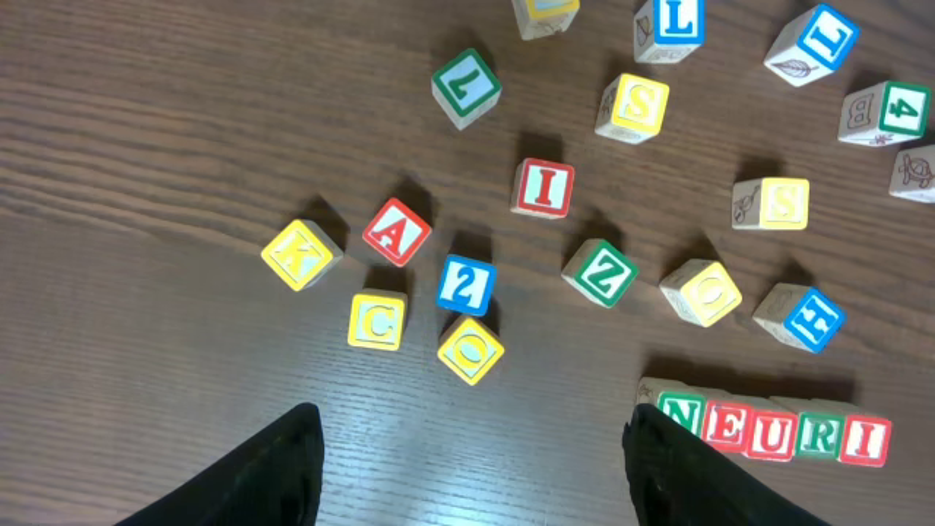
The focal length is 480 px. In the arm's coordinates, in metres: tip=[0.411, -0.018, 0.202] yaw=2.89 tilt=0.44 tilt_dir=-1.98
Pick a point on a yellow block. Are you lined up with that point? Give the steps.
Yellow block: at (472, 349)
Spot straight below the gripper: (443, 309)
Error right in the picture ≈ 0.016 m
Error up in the picture ≈ -0.020 m
Picture right, in the arm's axes = (cos(yaw), sin(yaw)) = (cos(2.89), sin(2.89)) = (-0.969, 0.249)
Picture up, in the arm's axes = (-sin(yaw), cos(yaw)) = (-0.249, -0.969)
Move = error right × picture right + error up × picture up = 0.016 × (-0.969, 0.249) + (-0.020) × (-0.249, -0.969) = (-0.011, 0.023) m
Goal = tip + move = (0.411, -0.018) + (-0.011, 0.023) = (0.400, 0.005) m
Length of the move = √((-0.011)² + 0.023²) = 0.025 m
Lined up (within 0.02 m)? 0.025 ≥ 0.02, so no
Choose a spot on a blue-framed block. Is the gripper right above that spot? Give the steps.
Blue-framed block: at (459, 304)
Spot straight below the gripper: (443, 309)
Error right in the picture ≈ 0.009 m
Error up in the picture ≈ 0.006 m
Picture right, in the arm's axes = (cos(yaw), sin(yaw)) = (cos(2.89), sin(2.89)) = (-0.969, 0.249)
Picture up, in the arm's axes = (-sin(yaw), cos(yaw)) = (-0.249, -0.969)
Move = error right × picture right + error up × picture up = 0.009 × (-0.969, 0.249) + 0.006 × (-0.249, -0.969) = (-0.010, -0.004) m
Goal = tip + move = (0.411, -0.018) + (-0.010, -0.004) = (0.401, -0.022) m
Length of the move = √((-0.010)² + (-0.004)²) = 0.011 m
Lined up (within 0.02 m)? 0.011 < 0.02, so yes
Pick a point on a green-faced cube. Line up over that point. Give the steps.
Green-faced cube: at (465, 85)
Spot straight below the gripper: (443, 309)
Error right in the picture ≈ 0.011 m
Error up in the picture ≈ 0.131 m
Picture right, in the arm's axes = (cos(yaw), sin(yaw)) = (cos(2.89), sin(2.89)) = (-0.969, 0.249)
Picture up, in the arm's axes = (-sin(yaw), cos(yaw)) = (-0.249, -0.969)
Move = error right × picture right + error up × picture up = 0.011 × (-0.969, 0.249) + 0.131 × (-0.249, -0.969) = (-0.043, -0.124) m
Goal = tip + move = (0.411, -0.018) + (-0.043, -0.124) = (0.368, -0.142) m
Length of the move = √((-0.043)² + (-0.124)²) = 0.131 m
Lined up to begin with (within 0.02 m)? 0.131 ≥ 0.02, so no
